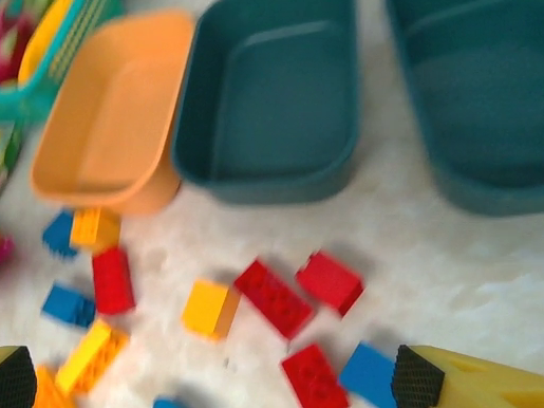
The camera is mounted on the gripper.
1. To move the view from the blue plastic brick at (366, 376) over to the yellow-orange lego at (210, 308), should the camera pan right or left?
Left
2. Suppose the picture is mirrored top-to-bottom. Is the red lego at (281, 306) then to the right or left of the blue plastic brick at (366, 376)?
Left
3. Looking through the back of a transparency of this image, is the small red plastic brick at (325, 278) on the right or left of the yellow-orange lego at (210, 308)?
Left
